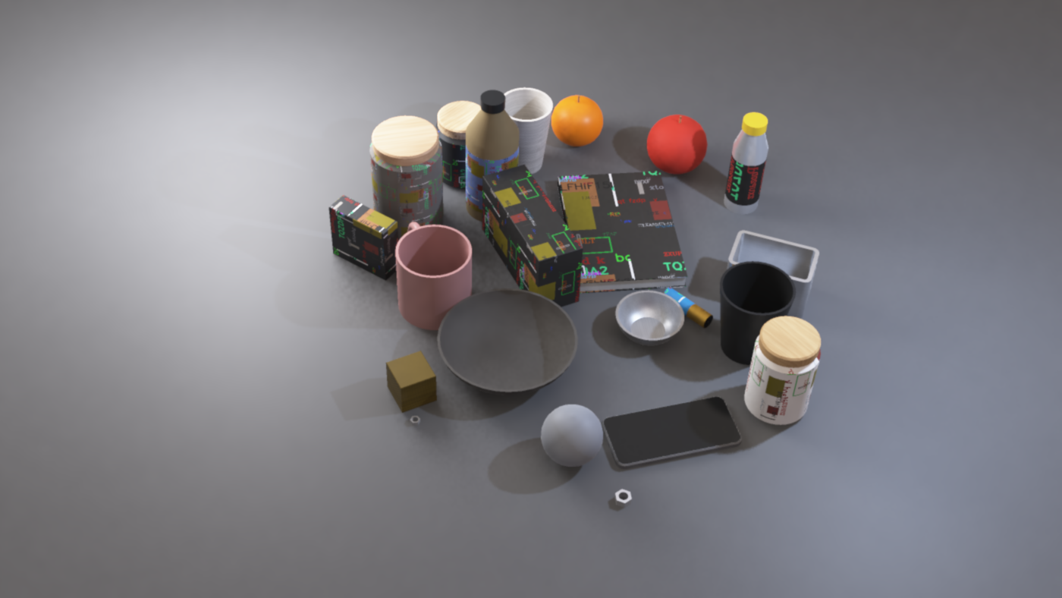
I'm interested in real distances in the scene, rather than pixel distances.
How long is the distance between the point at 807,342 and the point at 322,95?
80.8 cm

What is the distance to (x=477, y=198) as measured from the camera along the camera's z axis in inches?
70.90

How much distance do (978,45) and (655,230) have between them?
2.175 feet

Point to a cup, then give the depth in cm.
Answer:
(751, 296), 167.7 cm

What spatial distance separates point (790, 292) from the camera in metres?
1.628

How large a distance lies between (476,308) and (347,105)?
0.445 meters

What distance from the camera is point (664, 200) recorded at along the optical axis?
6.026 ft

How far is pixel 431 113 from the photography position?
1.974 metres

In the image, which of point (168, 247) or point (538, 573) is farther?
point (168, 247)

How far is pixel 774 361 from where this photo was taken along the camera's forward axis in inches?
60.56

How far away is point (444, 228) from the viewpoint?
1.691m

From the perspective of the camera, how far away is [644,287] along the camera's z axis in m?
1.750

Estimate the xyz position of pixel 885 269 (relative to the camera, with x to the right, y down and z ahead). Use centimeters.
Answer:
(43.9, -3.6, 178.6)

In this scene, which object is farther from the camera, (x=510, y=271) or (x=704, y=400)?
(x=510, y=271)

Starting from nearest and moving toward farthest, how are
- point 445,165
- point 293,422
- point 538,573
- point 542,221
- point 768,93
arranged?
point 538,573 → point 293,422 → point 542,221 → point 445,165 → point 768,93

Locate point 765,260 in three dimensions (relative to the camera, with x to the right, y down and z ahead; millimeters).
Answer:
(284, -46, 1752)

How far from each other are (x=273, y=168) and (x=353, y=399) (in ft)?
1.361

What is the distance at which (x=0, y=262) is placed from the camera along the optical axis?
5.742 feet
